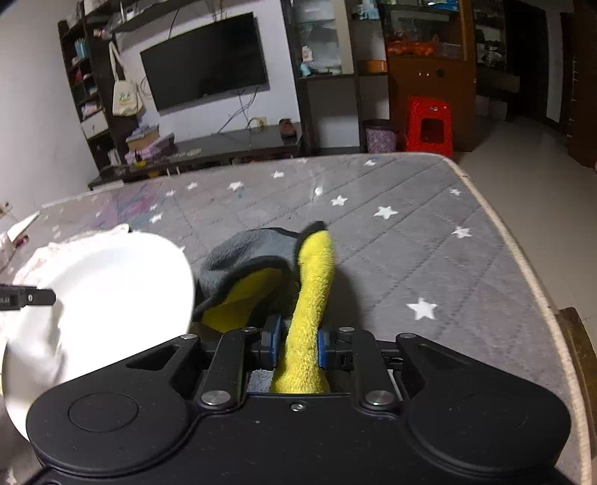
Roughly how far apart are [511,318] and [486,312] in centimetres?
2.3

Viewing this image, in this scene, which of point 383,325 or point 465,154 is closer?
point 383,325

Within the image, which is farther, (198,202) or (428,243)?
(198,202)

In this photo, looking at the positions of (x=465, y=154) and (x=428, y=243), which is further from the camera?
(x=465, y=154)

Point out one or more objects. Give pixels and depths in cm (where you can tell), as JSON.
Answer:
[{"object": "bowl", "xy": [104, 298]}, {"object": "star-patterned grey cover", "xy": [410, 238], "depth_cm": 25.6}, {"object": "yellow-and-grey cloth", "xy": [309, 283], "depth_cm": 14.1}]

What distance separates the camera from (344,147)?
2069 mm

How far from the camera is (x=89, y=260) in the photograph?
0.241 metres

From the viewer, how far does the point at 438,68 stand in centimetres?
159.4

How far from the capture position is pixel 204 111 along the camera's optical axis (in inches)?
82.81

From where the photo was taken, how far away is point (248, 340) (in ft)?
0.300

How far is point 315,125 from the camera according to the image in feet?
6.542

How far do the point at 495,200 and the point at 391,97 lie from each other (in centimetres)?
105.5

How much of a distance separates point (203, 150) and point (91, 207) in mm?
1565

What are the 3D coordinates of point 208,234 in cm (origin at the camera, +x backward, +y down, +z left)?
(-31.1, -1.6, 10.4)

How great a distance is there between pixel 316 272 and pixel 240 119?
2316 mm

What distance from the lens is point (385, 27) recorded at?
5.040 ft

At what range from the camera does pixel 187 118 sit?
7.041ft

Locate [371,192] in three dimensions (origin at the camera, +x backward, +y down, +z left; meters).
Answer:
(-0.333, -0.069, -0.090)
